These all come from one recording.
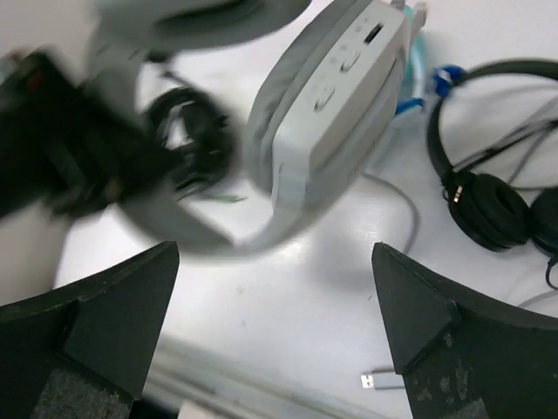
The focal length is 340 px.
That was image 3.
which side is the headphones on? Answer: right
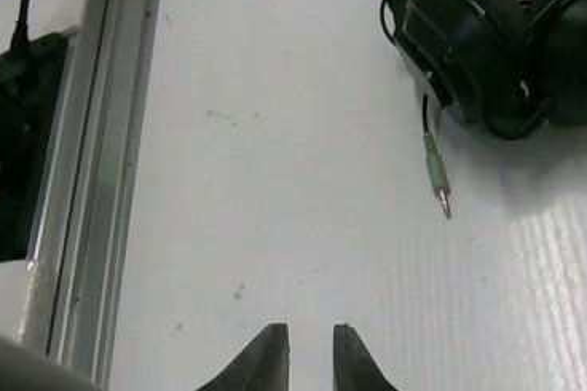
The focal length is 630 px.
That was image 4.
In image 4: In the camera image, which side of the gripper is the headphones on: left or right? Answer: right
